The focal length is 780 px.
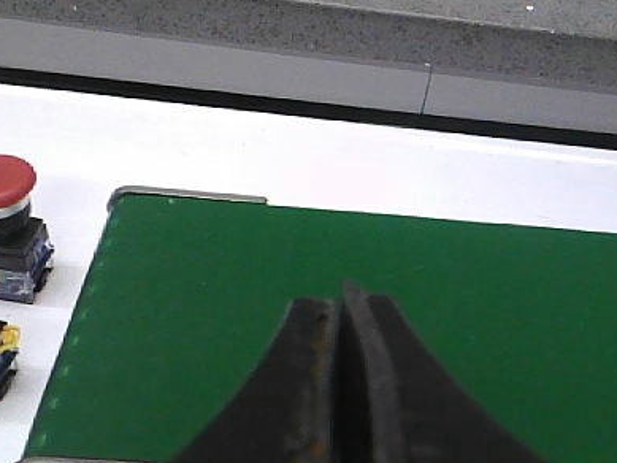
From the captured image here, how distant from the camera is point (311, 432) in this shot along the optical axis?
80 mm

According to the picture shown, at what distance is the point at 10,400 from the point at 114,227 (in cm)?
9.5

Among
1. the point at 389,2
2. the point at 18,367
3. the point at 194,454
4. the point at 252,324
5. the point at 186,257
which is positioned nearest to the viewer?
the point at 194,454

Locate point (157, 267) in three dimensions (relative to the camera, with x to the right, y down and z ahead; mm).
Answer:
(-69, 16, 363)

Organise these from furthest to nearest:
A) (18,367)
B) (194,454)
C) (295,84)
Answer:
(295,84) > (18,367) > (194,454)

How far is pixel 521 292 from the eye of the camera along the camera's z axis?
0.369 metres

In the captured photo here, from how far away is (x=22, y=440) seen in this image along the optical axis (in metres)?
0.372

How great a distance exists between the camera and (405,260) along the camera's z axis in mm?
380

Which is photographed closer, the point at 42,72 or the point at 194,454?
the point at 194,454

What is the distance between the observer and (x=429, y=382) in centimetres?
9.1

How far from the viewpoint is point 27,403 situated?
386 millimetres

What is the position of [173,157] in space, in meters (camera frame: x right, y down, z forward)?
(-0.093, -0.051, 0.538)

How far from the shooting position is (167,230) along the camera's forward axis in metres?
0.382

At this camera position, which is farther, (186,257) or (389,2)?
(389,2)

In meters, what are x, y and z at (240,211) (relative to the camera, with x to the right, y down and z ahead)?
(-0.035, -0.010, 0.397)

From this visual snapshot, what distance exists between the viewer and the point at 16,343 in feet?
1.232

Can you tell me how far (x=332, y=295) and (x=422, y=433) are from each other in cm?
27.8

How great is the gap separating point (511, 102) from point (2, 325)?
0.384 meters

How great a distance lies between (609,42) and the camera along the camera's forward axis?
52.5cm

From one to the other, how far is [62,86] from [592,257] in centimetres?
40.7

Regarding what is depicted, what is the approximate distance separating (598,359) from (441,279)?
0.252ft

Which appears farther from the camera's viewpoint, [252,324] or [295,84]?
[295,84]

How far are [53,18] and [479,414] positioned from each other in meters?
0.539
